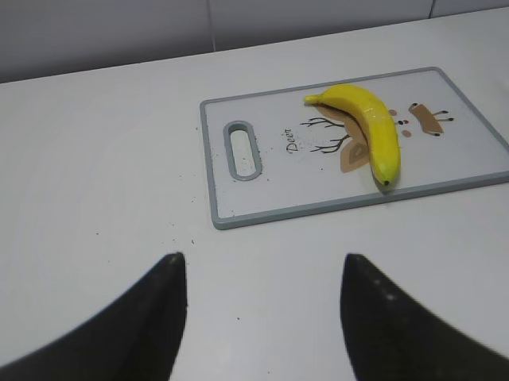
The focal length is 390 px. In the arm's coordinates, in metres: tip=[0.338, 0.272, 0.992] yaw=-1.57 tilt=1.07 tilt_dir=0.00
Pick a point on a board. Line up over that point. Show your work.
Board: at (230, 198)
Where the gripper would land: below the image
Error right in the image ≈ -0.032 m
Error up in the image ≈ 0.218 m
Image right, in the arm's axes = (cos(yaw), sin(yaw)) = (cos(-1.57), sin(-1.57)) = (0.001, -1.000)
Image up, in the arm's axes = (-sin(yaw), cos(yaw)) = (1.000, 0.001)
Move = error right * image right + error up * image up = -0.032 * (0.001, -1.000) + 0.218 * (1.000, 0.001) = (0.218, 0.032) m
Goal = tip + move = (0.338, 0.272) + (0.218, 0.032) = (0.556, 0.304) m
Distance to move = sqrt(0.218^2 + 0.032^2) = 0.220 m
Lined up before the move (within 0.02 m)? 0.220 >= 0.02, so no
